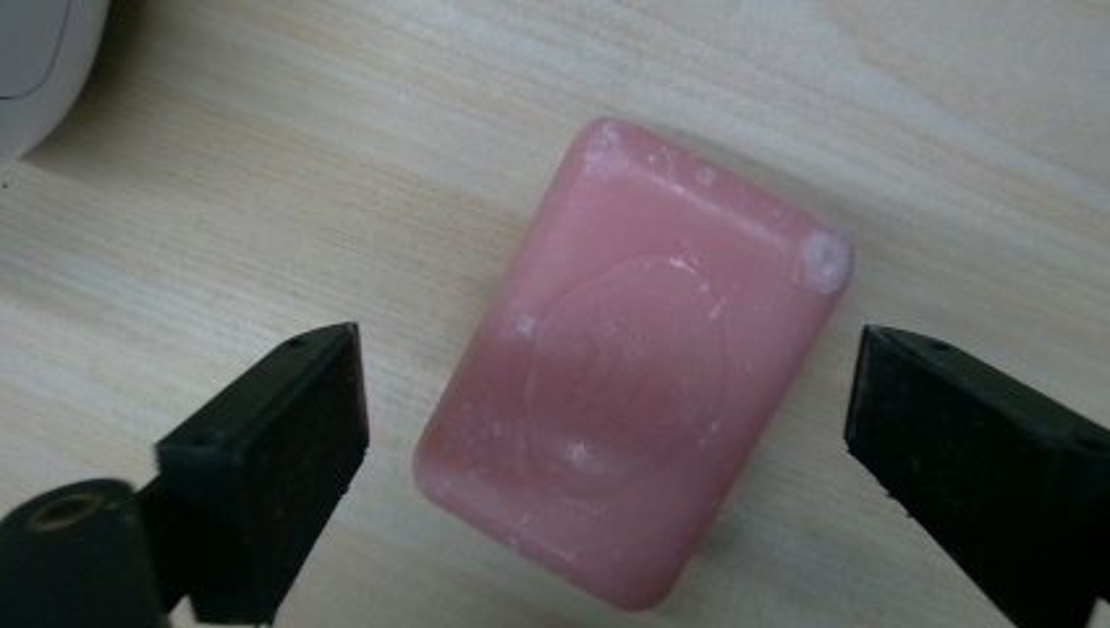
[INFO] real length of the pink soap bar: 7.5 cm.
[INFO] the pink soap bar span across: 5.0 cm.
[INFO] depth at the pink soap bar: 9.4 cm.
